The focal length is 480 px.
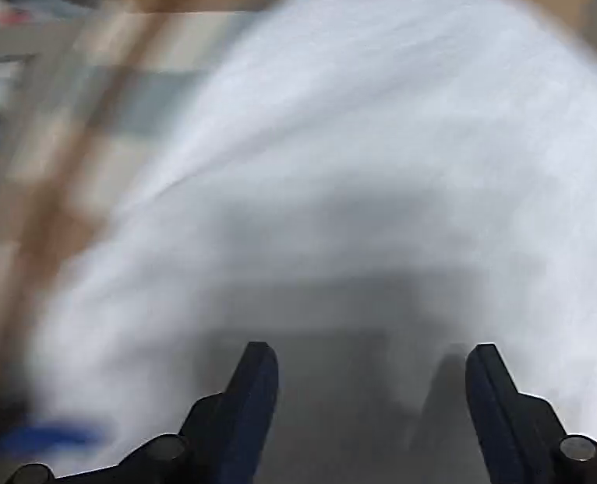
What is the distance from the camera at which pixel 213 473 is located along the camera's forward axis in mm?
75

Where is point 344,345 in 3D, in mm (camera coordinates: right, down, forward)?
(16, 37, 169)

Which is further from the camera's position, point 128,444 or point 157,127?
point 157,127

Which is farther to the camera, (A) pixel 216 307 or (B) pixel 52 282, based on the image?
(B) pixel 52 282

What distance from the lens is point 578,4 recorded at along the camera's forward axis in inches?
9.06

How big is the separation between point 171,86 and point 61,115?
12.3 centimetres

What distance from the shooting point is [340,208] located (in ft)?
0.60

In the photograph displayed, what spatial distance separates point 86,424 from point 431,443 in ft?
0.53

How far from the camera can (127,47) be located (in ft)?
1.24

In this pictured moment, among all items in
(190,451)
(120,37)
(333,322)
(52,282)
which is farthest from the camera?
(120,37)

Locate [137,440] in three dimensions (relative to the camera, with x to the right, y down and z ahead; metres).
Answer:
(-0.074, 0.088, 0.194)

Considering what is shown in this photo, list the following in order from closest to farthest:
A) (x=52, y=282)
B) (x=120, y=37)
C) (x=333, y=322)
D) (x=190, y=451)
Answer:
(x=190, y=451), (x=333, y=322), (x=52, y=282), (x=120, y=37)

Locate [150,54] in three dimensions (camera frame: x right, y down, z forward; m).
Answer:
(-0.125, -0.150, 0.359)

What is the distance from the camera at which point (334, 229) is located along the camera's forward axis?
0.593ft

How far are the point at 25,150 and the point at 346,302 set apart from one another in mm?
330

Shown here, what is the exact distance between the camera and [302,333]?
176 millimetres

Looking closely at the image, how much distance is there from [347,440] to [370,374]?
2.6 centimetres

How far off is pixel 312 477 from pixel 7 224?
33.6 cm

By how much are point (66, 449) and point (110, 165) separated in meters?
0.20

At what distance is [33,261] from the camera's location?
0.34 metres

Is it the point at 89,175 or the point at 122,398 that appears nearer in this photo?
the point at 122,398

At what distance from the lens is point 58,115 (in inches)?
14.77

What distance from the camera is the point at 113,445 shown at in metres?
0.20
